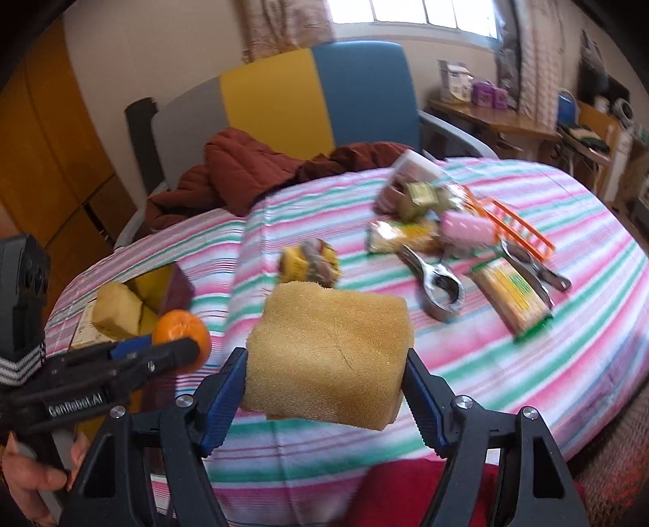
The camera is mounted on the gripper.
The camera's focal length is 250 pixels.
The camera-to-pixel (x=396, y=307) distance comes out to 11 centimetres.
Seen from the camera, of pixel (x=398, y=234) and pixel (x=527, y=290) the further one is pixel (x=398, y=234).
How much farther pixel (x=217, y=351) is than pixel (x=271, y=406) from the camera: 17 centimetres.
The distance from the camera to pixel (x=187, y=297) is 30 centimetres.
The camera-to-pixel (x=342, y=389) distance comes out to 9 centimetres.
